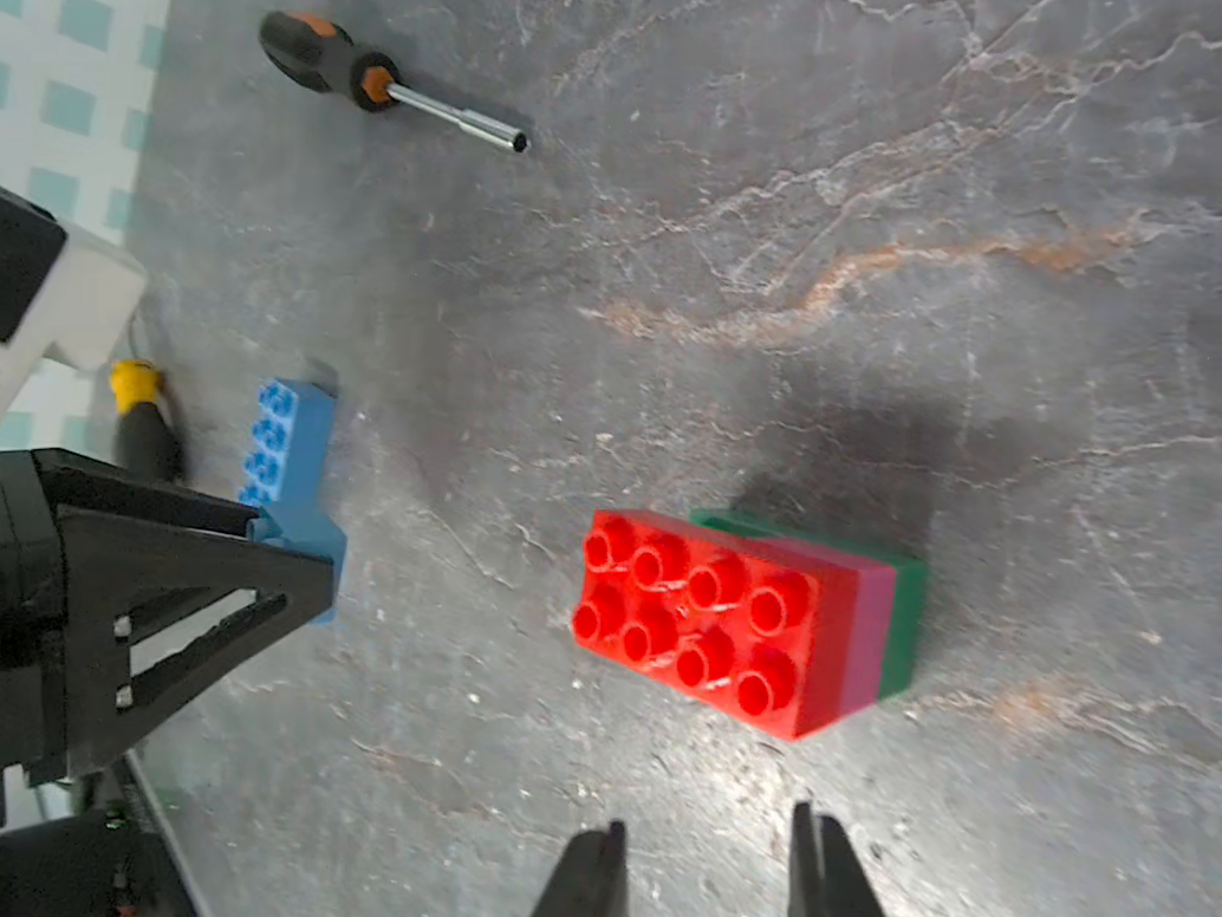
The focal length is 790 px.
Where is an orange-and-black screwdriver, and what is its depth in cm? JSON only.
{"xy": [377, 80], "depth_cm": 36.0}
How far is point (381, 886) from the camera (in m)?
0.343
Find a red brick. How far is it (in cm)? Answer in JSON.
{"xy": [708, 618], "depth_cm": 17.5}
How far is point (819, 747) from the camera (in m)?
0.219
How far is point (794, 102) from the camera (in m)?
0.238
